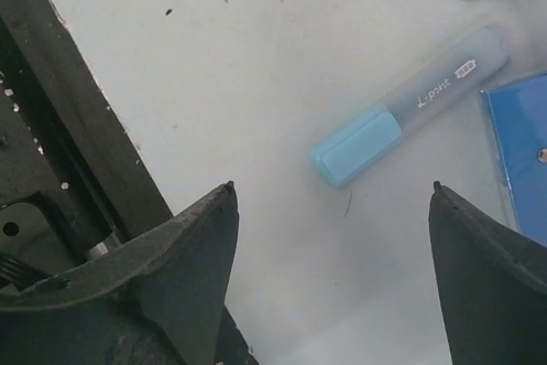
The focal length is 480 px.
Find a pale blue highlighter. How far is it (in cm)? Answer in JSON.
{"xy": [474, 58], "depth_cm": 24.4}
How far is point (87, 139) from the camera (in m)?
0.222
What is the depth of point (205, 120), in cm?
23.0
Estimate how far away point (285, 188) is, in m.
0.240
